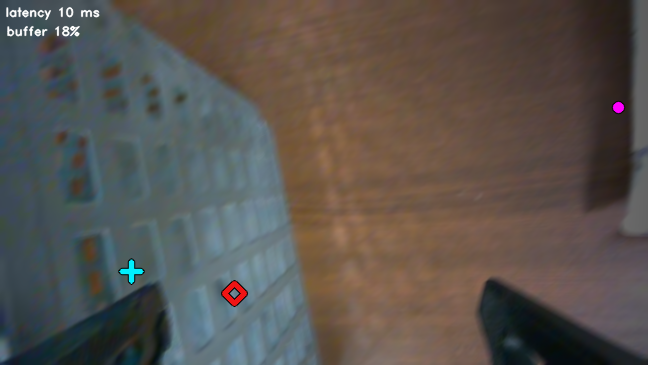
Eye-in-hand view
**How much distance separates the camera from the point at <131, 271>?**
roughly 12.0 cm

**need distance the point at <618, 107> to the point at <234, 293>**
roughly 32.0 cm

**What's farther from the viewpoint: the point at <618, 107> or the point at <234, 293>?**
the point at <618, 107>

